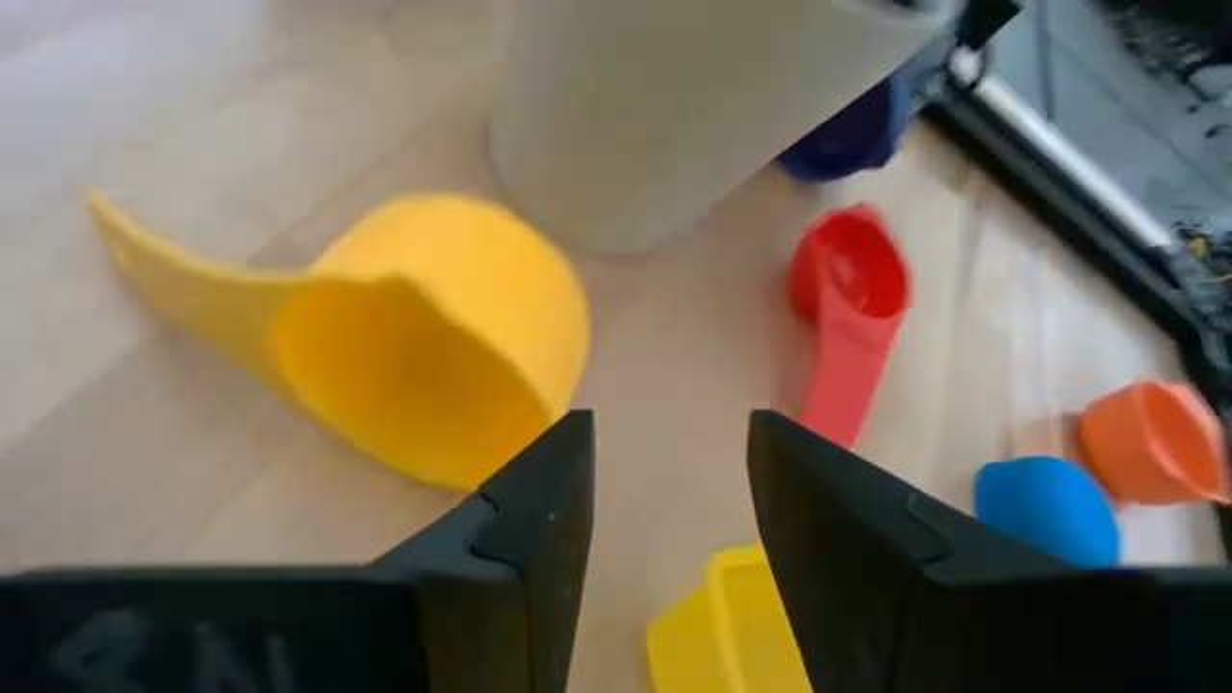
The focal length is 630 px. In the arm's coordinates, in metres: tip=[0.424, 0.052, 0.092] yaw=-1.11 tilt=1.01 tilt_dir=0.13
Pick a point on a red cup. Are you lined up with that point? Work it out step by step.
Red cup: pixel (846, 316)
Spot straight below the gripper: (495, 572)
Gap right in the image ≈ 0.138 m
Gap up in the image ≈ 0.119 m
Image right, in the arm's axes = (cos(yaw), sin(yaw)) = (cos(-1.11), sin(-1.11)) = (0.445, -0.896)
Image up, in the arm's axes = (-sin(yaw), cos(yaw)) = (0.896, 0.445)
Move = gap right × image right + gap up × image up = 0.138 × (0.445, -0.896) + 0.119 × (0.896, 0.445) = (0.168, -0.071) m
Goal = tip + move = (0.424, 0.052) + (0.168, -0.071) = (0.592, -0.019) m
Distance to move = √(0.168² + (-0.071)²) = 0.182 m
Lined up (within 0.02 m)? 0.182 ≥ 0.02, so no
